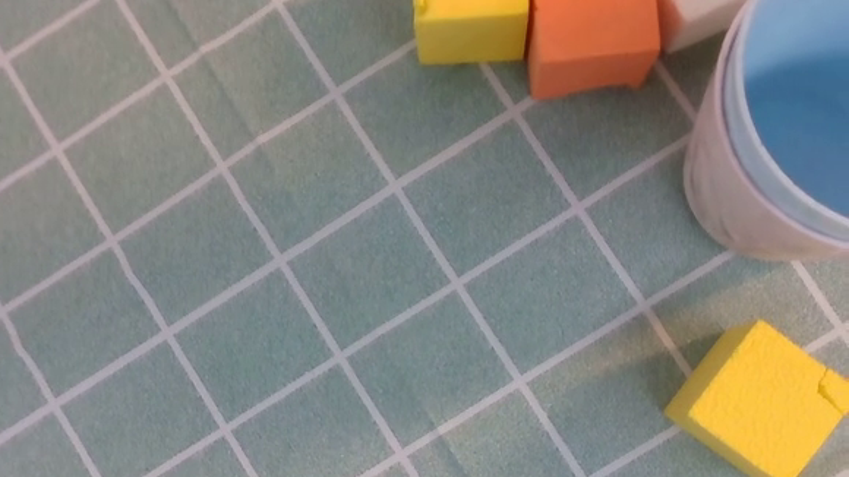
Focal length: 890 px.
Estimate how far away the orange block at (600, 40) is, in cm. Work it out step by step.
Real size ≈ 3.9 cm
Edges: (530, 40), (659, 40)
Size in pixels = 659 - 530 = 129 px
Distance = focal length · real size / size in pixels = 890 · 3.9 / 129 = 26.9 cm
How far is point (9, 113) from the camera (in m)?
0.341
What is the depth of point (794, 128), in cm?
28.2
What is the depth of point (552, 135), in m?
0.318
